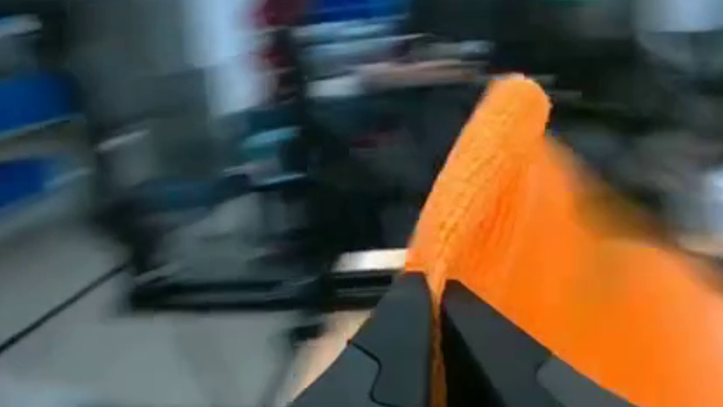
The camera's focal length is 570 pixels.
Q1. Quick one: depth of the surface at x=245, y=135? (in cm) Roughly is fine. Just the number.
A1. 249

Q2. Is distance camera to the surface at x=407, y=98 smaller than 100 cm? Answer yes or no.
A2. No.

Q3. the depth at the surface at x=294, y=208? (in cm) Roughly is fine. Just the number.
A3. 266

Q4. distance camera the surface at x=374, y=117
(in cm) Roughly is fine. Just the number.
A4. 244

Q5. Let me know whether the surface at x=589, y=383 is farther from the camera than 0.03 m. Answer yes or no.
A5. Yes.

